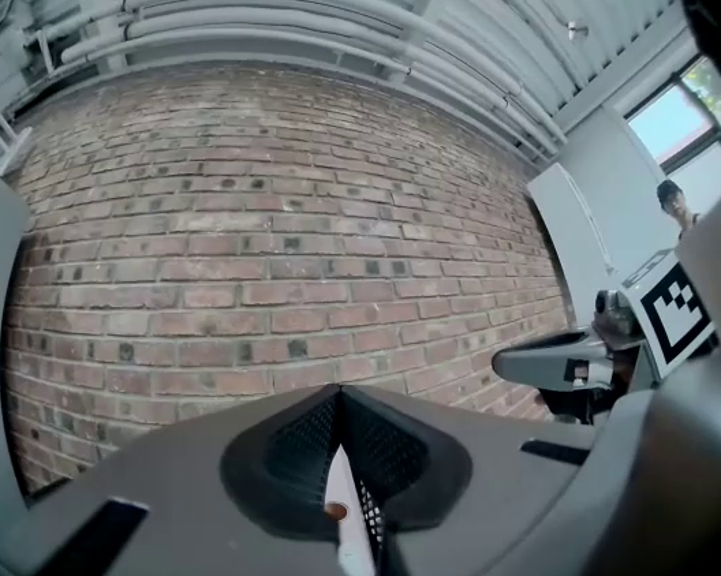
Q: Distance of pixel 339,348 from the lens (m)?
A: around 0.434 meters
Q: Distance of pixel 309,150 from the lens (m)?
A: around 0.565 meters
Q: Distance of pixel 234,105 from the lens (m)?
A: around 0.518 meters
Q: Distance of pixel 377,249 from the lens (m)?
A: around 0.546 meters
